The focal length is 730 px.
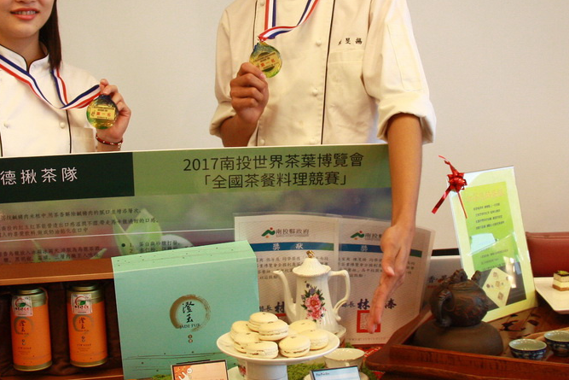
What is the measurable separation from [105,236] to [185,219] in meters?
0.16

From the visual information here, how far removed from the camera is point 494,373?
122cm

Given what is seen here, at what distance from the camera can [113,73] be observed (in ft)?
11.5

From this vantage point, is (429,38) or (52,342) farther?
(429,38)

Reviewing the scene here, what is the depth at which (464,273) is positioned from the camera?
1446 mm

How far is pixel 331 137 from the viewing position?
182 cm

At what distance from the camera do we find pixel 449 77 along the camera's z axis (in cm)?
369

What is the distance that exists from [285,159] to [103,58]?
2261mm

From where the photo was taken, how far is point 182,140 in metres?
3.60

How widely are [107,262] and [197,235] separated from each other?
184 millimetres

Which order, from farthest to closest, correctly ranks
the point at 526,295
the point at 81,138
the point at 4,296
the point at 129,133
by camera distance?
the point at 129,133, the point at 81,138, the point at 526,295, the point at 4,296

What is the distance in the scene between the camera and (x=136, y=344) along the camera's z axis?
135cm

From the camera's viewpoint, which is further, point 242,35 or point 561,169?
point 561,169

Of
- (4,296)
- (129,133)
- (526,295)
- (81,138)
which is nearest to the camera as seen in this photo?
(4,296)

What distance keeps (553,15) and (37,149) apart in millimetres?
2824

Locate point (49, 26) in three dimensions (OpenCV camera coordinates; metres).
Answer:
(-0.63, -0.44, 1.90)

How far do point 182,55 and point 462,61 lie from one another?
4.59ft

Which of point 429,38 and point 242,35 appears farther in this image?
point 429,38

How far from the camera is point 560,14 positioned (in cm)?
369

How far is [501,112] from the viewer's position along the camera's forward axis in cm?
376

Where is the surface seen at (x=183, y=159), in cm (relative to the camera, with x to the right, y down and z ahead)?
(-20, -6, 143)

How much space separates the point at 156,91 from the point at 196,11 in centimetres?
44

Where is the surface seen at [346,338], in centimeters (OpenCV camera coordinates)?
(13, 30, 151)
